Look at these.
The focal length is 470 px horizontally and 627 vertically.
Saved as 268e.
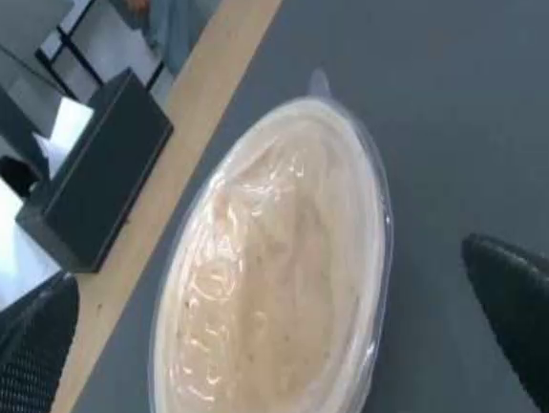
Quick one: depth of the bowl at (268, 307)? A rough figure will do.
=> 29cm
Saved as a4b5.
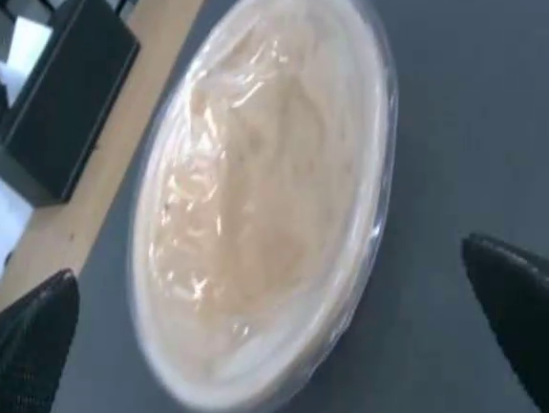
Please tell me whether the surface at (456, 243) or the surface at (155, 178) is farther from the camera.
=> the surface at (155, 178)
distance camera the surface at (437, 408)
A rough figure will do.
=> 19cm
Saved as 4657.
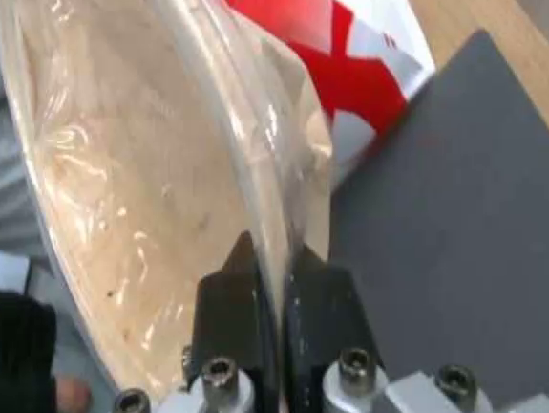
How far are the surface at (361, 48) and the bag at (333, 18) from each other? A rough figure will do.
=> 4cm
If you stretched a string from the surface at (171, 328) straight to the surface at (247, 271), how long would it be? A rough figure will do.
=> 8cm
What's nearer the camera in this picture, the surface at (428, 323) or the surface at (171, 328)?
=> the surface at (171, 328)
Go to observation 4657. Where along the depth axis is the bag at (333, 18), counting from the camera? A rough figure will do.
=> 51cm
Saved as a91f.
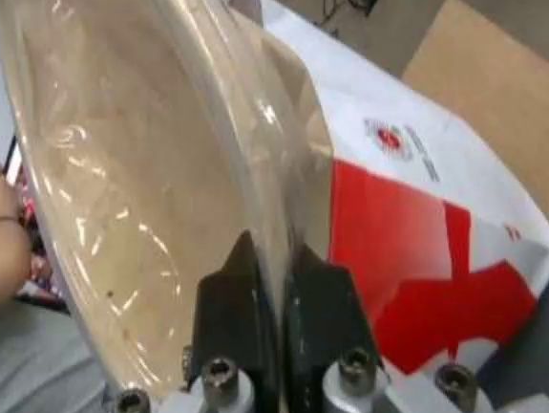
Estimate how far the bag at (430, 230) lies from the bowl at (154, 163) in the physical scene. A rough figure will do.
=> 22cm
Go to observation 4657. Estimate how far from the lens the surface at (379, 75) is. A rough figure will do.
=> 54cm
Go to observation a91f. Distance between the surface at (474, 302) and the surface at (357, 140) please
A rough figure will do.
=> 13cm
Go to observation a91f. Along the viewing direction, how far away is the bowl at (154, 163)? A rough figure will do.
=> 19cm
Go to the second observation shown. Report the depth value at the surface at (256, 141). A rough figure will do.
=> 28cm
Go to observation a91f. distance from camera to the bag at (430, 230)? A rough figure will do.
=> 34cm
